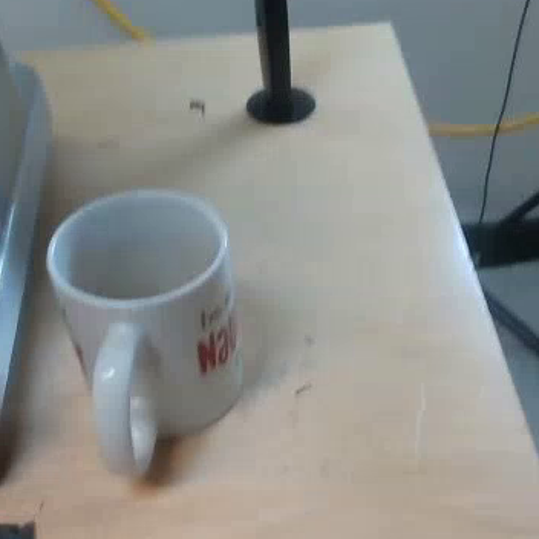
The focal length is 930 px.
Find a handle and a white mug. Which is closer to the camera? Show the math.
Handle: at (120, 378), depth ≈ 39.0 cm
White mug: at (141, 259), depth ≈ 47.4 cm
Compare the depths: 39.0 < 47.4
Closer to the camera: handle
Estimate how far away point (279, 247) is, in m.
0.575
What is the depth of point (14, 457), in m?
0.465
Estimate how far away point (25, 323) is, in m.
0.532
